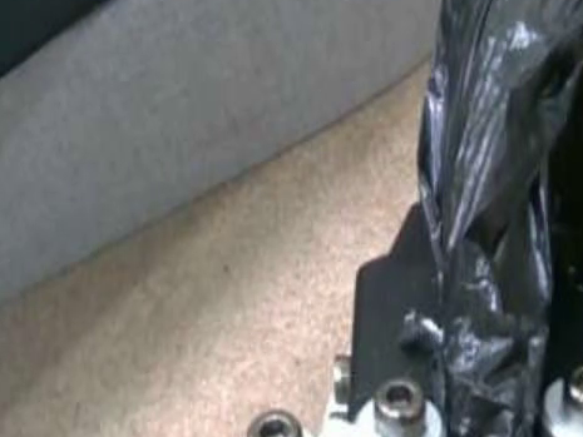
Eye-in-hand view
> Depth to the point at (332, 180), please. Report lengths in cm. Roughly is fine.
It's 45 cm away.
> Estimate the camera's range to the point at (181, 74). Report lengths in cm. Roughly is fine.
Somewhere near 39 cm.
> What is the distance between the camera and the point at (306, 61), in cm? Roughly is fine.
Estimated at 42 cm.
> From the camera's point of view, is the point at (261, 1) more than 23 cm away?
yes
